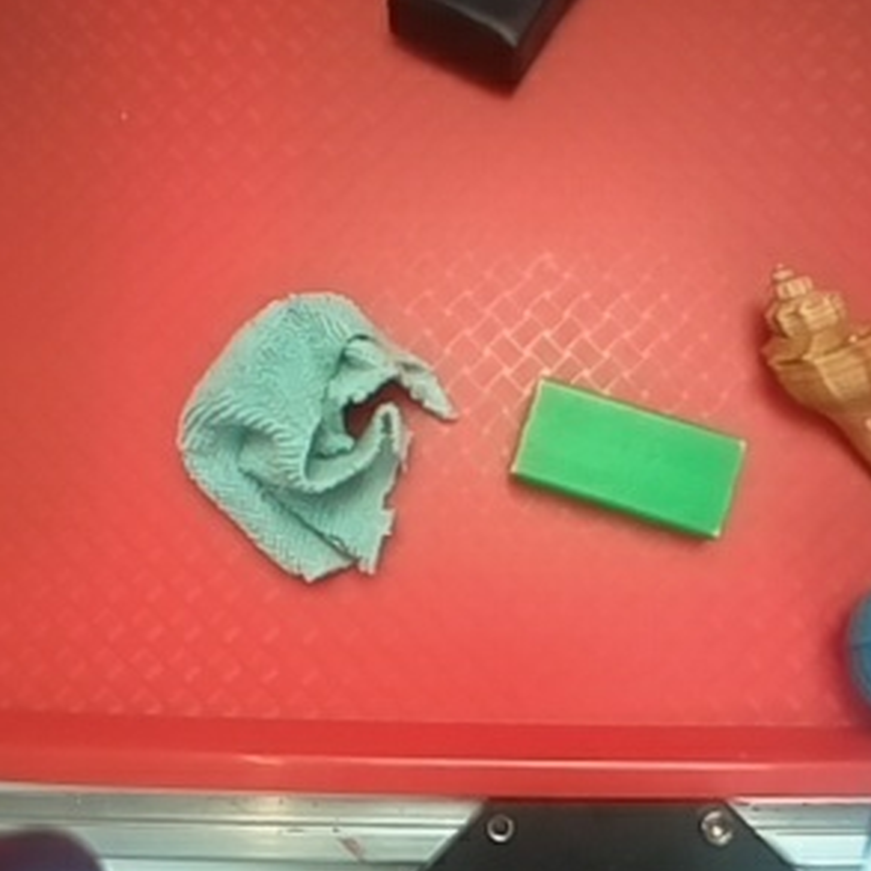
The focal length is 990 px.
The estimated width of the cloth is 6 centimetres.
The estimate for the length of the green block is 6 centimetres.
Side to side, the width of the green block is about 3 centimetres.
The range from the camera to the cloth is 26 centimetres.
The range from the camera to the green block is 27 centimetres.
